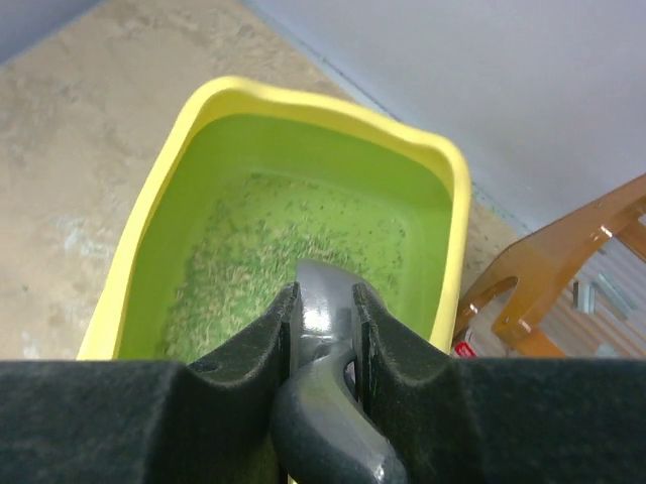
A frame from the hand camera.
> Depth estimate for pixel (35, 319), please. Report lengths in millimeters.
385 millimeters
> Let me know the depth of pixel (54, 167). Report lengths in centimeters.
43.0 centimeters
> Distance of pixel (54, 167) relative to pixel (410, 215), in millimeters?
395 millimeters
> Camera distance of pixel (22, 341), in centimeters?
37.9 centimeters
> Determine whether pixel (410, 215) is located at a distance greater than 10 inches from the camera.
yes
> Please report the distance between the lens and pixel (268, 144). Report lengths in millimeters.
414 millimeters
